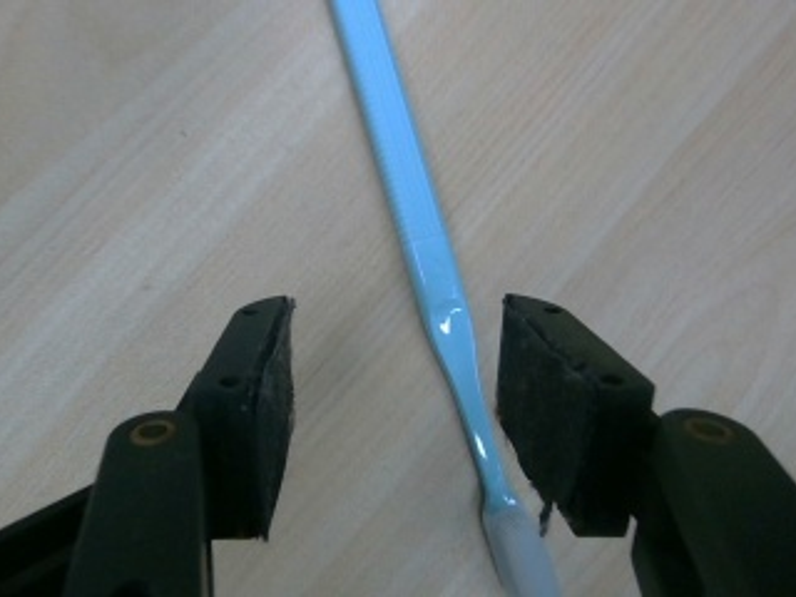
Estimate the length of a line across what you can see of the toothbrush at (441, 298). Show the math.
Real size: about 1.3 cm
Edge pixels: (418, 306), (464, 292)
Size in pixels = sqrt((464 - 418)^2 + (306 - 292)^2) = 48 px
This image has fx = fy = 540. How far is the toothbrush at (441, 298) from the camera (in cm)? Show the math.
Depth = focal length * real size / size in pixels = 540 * 1.3 / 48 = 14.6 cm
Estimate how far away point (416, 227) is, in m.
0.15
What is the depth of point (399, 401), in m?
0.15
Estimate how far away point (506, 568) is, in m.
0.15
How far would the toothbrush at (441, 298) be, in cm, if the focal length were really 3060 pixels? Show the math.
Depth = focal length * real size / size in pixels = 3060 * 1.3 / 48 = 82.9 cm
